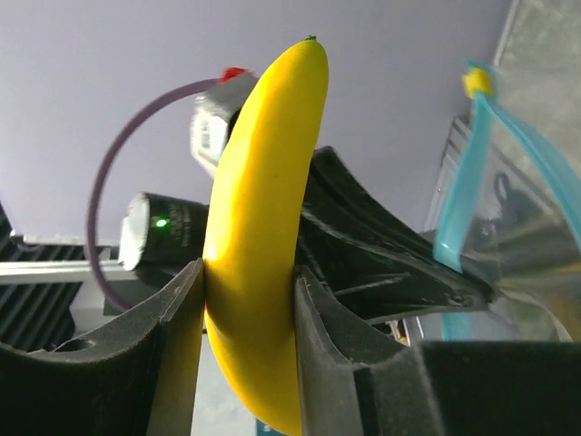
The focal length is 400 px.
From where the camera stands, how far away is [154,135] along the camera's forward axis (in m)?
0.69

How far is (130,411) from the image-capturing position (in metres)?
0.06

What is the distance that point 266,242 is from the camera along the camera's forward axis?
0.13 metres

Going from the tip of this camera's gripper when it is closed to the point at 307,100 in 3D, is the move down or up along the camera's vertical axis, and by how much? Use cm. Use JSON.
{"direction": "up", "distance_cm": 5.9}

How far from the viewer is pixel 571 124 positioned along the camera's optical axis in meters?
0.44

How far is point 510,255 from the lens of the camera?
7.87 inches

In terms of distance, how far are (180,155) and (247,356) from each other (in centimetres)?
63.8

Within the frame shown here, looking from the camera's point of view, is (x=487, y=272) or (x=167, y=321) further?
(x=487, y=272)

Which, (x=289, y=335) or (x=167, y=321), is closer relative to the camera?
(x=167, y=321)

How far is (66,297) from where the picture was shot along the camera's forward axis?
335.0 cm

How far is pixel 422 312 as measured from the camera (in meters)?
0.22

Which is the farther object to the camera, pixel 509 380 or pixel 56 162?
pixel 56 162

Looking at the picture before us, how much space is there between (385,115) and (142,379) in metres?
0.66

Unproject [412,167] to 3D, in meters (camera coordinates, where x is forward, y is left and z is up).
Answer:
(0.736, -0.223, 0.093)

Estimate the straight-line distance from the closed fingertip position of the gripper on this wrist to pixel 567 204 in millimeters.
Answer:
129

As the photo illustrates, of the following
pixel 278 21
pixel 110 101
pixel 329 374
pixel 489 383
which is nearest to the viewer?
pixel 489 383

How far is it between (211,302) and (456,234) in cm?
13.2

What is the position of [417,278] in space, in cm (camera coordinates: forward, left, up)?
(21.4, -6.7, -3.2)

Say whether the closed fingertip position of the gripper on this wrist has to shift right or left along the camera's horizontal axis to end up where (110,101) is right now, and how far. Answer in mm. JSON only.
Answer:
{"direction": "left", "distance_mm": 287}

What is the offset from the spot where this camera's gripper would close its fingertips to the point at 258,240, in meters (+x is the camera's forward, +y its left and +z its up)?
(-0.019, -0.004, 0.011)

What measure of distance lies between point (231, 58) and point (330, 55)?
0.15 meters

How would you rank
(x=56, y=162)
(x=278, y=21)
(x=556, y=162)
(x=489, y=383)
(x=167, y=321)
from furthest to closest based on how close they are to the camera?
(x=56, y=162) > (x=278, y=21) > (x=556, y=162) > (x=167, y=321) > (x=489, y=383)

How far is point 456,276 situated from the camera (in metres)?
0.20

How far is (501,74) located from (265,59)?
33.6cm

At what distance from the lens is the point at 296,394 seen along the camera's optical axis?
0.464 feet

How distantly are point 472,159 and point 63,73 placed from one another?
2.125 feet

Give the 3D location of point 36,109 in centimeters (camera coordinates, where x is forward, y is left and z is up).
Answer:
(64.5, 43.6, 18.6)
